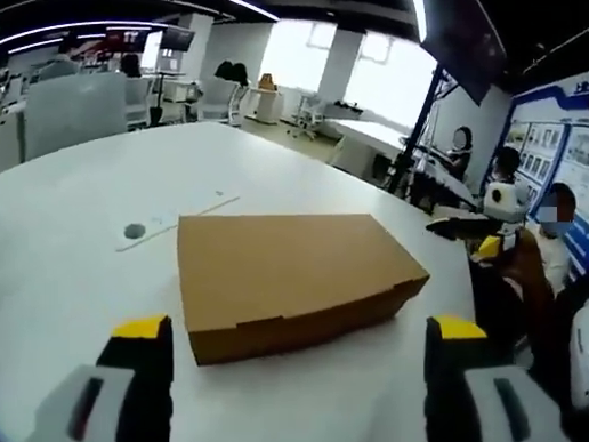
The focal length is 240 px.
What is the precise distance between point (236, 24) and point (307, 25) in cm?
199.4

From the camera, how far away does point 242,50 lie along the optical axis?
4.76 m

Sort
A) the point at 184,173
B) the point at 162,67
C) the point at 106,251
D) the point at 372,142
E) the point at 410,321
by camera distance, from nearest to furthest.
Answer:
the point at 106,251, the point at 410,321, the point at 184,173, the point at 372,142, the point at 162,67

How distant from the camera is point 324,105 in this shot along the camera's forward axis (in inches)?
171.59

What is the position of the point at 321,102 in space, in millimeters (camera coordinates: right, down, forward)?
(528, -2312, 4255)

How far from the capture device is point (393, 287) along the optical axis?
25.3 cm

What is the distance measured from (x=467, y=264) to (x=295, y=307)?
57.4cm

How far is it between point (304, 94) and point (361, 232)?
16.141 ft

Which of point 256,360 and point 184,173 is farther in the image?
point 184,173

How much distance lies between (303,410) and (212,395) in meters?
0.09

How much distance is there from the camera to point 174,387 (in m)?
0.17

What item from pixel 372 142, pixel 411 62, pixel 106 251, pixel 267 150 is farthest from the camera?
pixel 411 62

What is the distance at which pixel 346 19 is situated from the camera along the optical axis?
3.58 m

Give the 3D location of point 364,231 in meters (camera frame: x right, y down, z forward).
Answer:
(0.103, 0.015, 0.343)

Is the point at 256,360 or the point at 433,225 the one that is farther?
the point at 433,225

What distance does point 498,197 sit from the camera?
29.5 centimetres

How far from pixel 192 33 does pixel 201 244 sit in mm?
3839

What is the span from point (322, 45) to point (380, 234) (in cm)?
528.4

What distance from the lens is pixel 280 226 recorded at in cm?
29.8

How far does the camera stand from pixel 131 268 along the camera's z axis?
27.2cm

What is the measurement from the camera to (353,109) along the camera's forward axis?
415.0 cm

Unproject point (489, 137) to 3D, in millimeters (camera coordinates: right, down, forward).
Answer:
(3679, -1558, 3203)

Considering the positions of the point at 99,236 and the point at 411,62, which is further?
the point at 411,62
